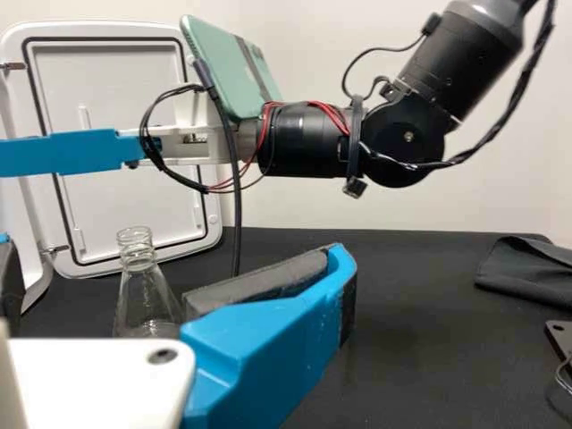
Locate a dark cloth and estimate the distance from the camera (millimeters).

(x=527, y=269), 561 mm

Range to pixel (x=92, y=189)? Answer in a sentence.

I'd say 626 mm.

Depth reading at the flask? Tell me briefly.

Looks like 432 mm.

